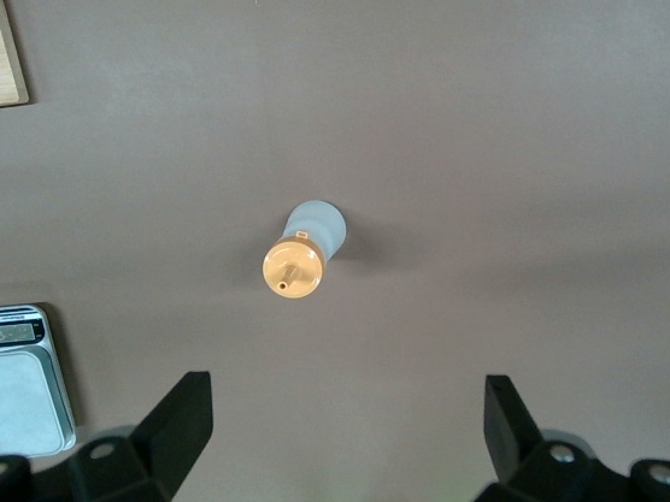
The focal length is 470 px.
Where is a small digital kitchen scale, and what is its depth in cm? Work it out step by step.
Position in the image: (33, 412)
Endpoints: (34, 306), (34, 455)
Size in pixels = 455 - 306 = 149 px
Physical size ≈ 19.6 cm
Depth = focal length × physical size / size in pixels = 470 × 19.6 / 149 = 61.8 cm
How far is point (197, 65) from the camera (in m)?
0.523
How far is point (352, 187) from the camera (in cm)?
54.8
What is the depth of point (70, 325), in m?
0.594
